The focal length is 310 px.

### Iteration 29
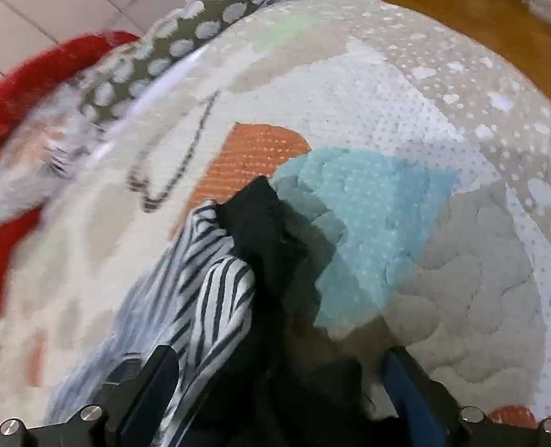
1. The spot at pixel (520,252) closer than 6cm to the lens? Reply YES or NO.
NO

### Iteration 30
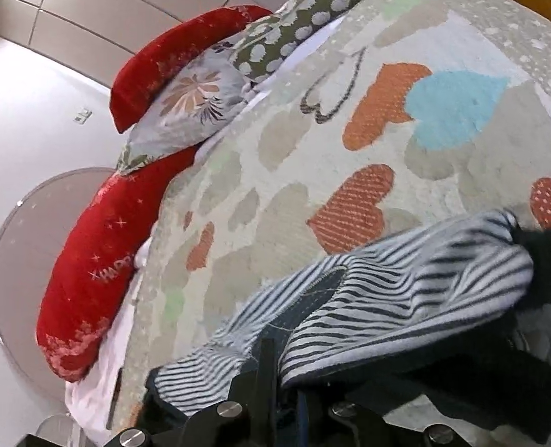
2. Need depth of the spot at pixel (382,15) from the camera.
37.6cm
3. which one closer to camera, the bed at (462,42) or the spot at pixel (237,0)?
The bed at (462,42)
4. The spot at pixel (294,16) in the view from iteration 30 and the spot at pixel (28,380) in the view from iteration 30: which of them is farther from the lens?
The spot at pixel (28,380) in the view from iteration 30

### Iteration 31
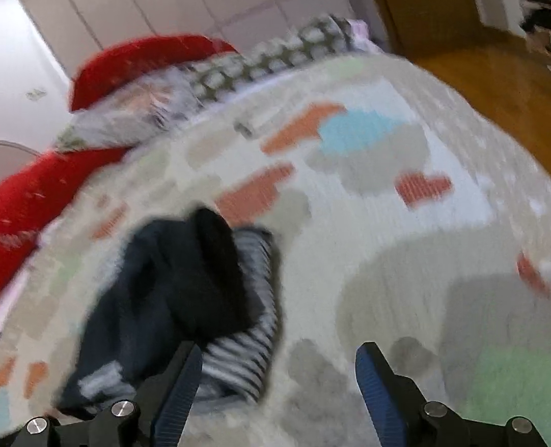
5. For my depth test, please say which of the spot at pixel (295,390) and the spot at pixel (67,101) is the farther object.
The spot at pixel (67,101)
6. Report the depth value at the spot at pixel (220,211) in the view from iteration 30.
49.3cm
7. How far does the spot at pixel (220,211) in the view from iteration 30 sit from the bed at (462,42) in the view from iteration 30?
40.8cm
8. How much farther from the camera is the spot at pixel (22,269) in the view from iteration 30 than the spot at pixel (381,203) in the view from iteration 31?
107.7cm
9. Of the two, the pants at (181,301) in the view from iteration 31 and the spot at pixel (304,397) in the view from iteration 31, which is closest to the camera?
The spot at pixel (304,397) in the view from iteration 31
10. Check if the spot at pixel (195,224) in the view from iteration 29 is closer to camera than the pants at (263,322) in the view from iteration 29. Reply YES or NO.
NO
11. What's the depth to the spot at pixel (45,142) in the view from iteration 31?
170.2cm
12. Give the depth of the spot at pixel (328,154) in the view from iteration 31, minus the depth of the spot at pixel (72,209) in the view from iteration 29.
-9.0cm
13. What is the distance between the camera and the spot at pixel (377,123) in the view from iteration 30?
27.7cm
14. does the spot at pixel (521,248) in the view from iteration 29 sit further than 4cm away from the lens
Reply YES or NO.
YES
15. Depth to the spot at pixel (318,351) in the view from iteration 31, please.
16.2cm
